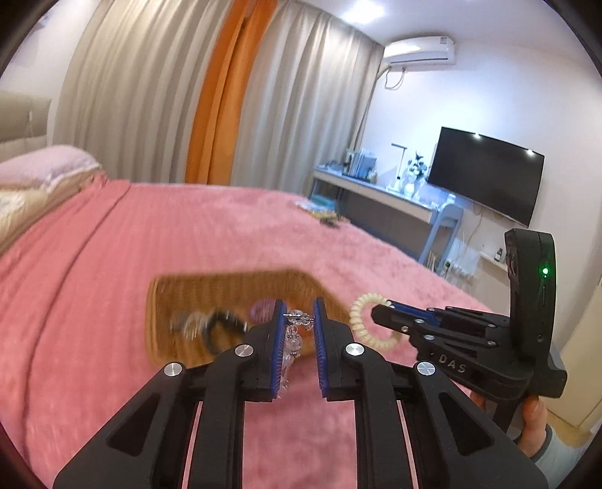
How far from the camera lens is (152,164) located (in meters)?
1.525

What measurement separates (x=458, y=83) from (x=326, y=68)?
52.92 inches

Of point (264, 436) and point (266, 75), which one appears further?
point (266, 75)

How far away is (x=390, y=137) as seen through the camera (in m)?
2.063

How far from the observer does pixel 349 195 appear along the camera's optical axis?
2.484 meters

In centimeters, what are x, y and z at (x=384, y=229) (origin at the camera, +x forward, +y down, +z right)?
(207.8, -18.3, 78.2)

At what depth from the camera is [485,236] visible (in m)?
1.359

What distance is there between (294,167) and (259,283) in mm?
2014

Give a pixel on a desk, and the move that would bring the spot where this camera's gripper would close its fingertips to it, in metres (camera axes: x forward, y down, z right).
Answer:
(376, 191), offset (1.493, -0.462, 0.563)

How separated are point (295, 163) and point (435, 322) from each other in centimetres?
224.4

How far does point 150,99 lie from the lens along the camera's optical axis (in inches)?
50.02

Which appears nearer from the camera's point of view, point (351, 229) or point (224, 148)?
point (351, 229)

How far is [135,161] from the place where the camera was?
1.442 m

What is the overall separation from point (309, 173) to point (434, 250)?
1434mm

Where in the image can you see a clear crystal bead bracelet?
[292,338]

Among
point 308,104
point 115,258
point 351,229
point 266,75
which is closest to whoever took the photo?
point 115,258

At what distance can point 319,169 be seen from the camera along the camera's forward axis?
7.270 feet

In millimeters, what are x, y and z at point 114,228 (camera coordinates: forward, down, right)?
(538, -64, -569)

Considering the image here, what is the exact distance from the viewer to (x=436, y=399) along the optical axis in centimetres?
5.0

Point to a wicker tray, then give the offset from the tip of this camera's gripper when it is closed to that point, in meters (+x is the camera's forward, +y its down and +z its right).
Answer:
(165, 293), offset (0.184, 0.035, -0.213)
